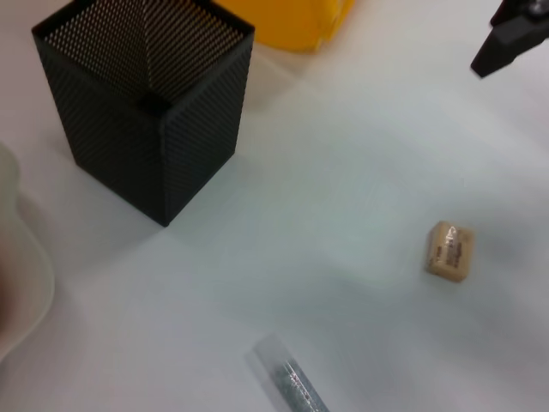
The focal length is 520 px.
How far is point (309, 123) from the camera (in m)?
0.359
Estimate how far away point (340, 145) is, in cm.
35.3
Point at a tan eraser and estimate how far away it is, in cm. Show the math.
Position in the image: (450, 251)
Edge pixels: (427, 248), (471, 255)
Apparent size = sqrt((471 - 427)^2 + (255 - 248)^2) = 45 px
Real size ≈ 2.6 cm
Depth = focal length * real size / apparent size = 520 * 2.6 / 45 = 30.0 cm
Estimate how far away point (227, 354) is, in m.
0.279
